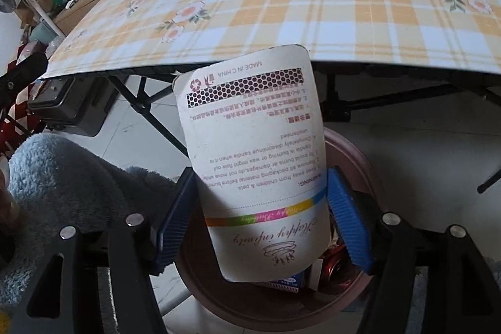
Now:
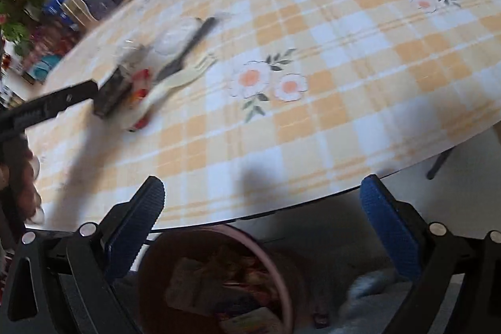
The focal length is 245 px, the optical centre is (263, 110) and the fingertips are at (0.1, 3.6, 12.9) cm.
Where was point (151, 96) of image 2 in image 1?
out of view
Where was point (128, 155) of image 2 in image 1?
out of view
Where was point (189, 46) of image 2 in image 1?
out of view
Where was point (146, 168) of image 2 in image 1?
[341, 12]
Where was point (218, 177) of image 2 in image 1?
[433, 36]
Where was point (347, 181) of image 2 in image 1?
out of view
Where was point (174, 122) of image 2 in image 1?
out of view
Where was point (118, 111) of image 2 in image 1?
out of view
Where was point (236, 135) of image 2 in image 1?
[444, 14]
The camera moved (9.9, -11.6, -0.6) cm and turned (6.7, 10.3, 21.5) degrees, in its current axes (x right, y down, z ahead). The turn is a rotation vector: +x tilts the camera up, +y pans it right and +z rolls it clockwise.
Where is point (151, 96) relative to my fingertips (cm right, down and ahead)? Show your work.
Same point in image 1: out of view, so can't triangulate
Depth by eye: about 22.9 cm
Right of the camera: about -11.3 cm
Down from the camera: about -1.4 cm
Offset = (right, down, depth) - fingertips = (-11.3, -1.4, 22.9) - (0.1, 3.6, 12.9) = (-11.4, -5.0, 10.0) cm
Between the fingers? no
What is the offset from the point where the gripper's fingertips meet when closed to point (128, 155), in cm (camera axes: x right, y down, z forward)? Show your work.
Same point in image 1: out of view, so can't triangulate
Depth by eye: about 21.0 cm
Right of the camera: about -13.1 cm
Down from the camera: about 4.4 cm
Offset = (right, down, depth) - fingertips = (-13.1, 4.4, 21.0) - (0.1, 3.6, 12.9) = (-13.2, 0.8, 8.1) cm
Between the fingers? no
